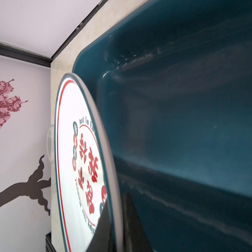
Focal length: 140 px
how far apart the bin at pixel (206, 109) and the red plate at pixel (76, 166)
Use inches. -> 7.0
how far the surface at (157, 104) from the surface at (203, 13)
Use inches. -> 4.4
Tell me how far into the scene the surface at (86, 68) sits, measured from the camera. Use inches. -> 10.8
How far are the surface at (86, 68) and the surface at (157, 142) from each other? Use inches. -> 7.4
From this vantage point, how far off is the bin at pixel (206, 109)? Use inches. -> 6.9
